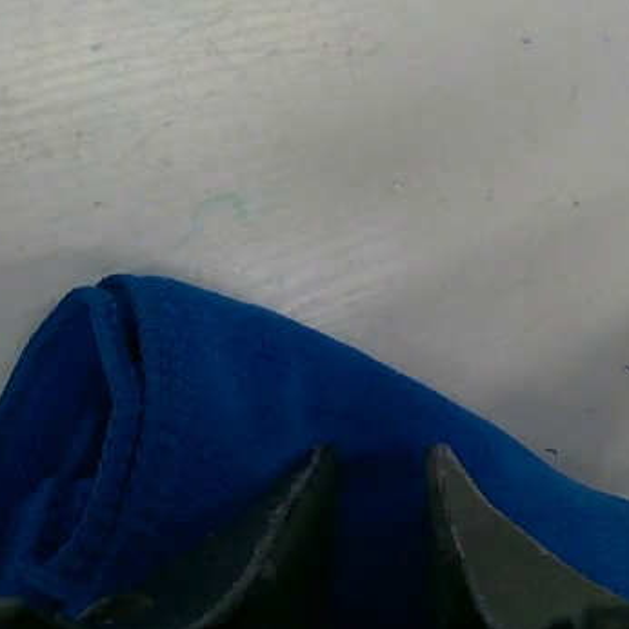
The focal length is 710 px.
I need to center on the blue towel at (162, 397). Shift left or right?
(1) left (2) right

1

the depth at the blue towel at (162, 397)?
(1) 1 inch (2) 11 inches (3) 2 inches (4) 5 inches

4

